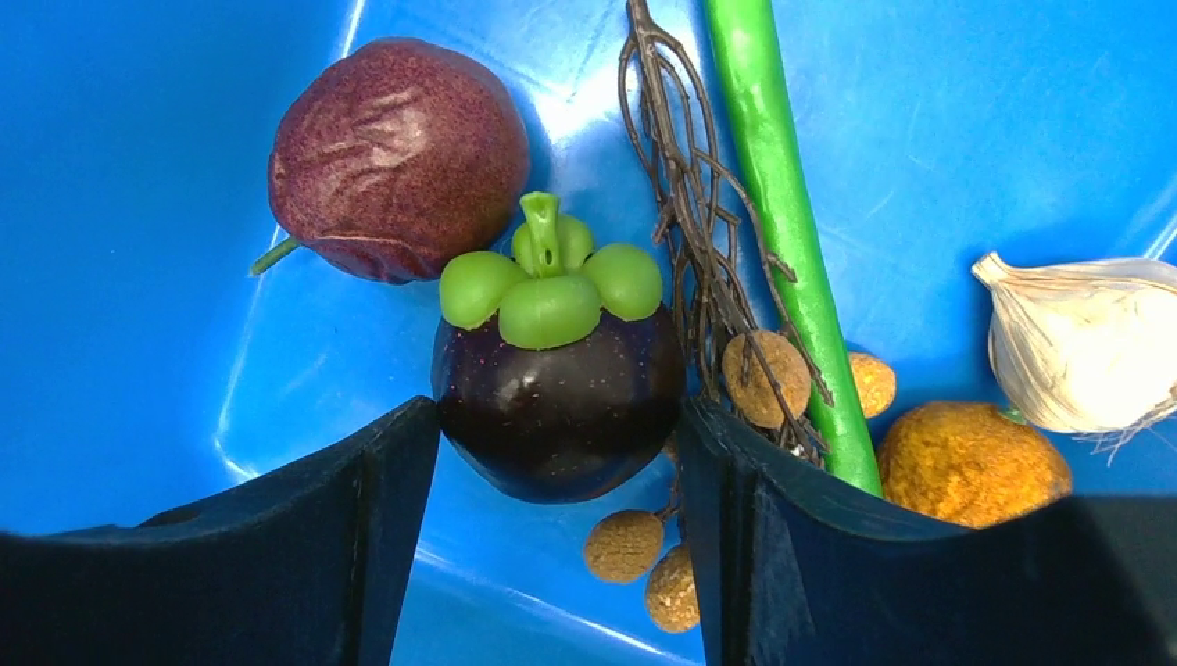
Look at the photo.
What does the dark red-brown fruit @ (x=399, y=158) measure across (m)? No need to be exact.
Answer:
About 0.05 m across.
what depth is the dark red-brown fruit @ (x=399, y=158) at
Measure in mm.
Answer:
127 mm or so.
